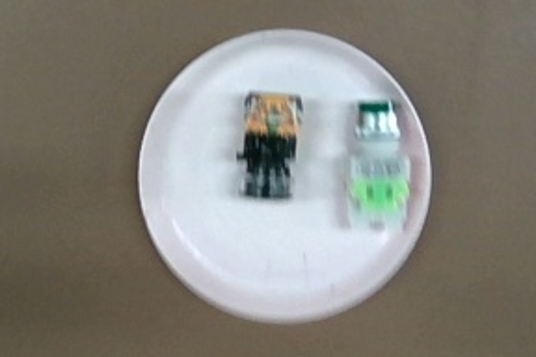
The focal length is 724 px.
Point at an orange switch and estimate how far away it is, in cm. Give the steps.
Location: (268, 145)
Endpoints: (264, 197), (274, 93)
Apparent span = sqrt((274 - 264)^2 + (197 - 93)^2) = 104 px
True span ≈ 6.6 cm
Depth = focal length * true span / apparent span = 724 * 6.6 / 104 = 45.9 cm
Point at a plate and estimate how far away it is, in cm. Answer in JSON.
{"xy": [200, 227], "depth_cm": 47.2}
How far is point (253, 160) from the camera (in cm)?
45.2
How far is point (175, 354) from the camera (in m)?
0.484
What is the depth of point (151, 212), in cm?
46.4
